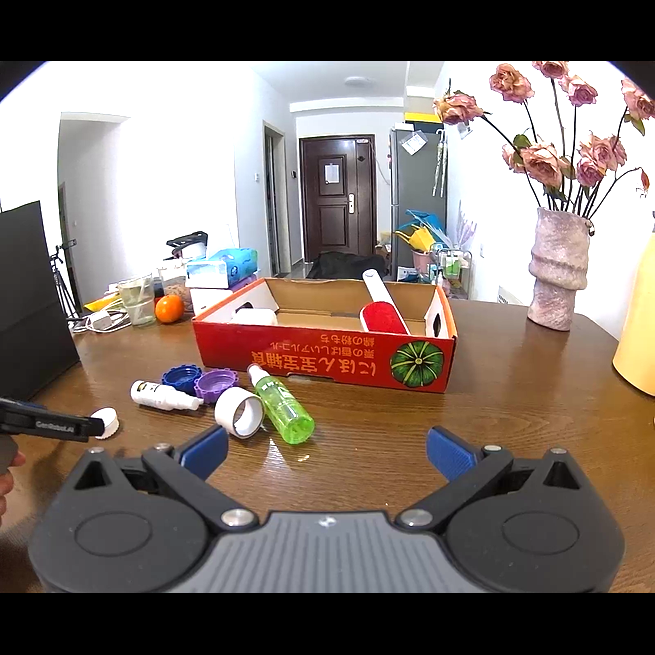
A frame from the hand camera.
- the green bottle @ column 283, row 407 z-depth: 10.9 inches
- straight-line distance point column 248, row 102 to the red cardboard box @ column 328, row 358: 134.3 inches
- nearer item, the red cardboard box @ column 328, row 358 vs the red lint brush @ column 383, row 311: the red cardboard box
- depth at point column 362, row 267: 69.3 inches
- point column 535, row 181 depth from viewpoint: 34.2 inches
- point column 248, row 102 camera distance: 90.0 inches
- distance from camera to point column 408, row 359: 12.7 inches
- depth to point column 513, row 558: 1.5 inches
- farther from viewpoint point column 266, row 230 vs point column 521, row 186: point column 266, row 230
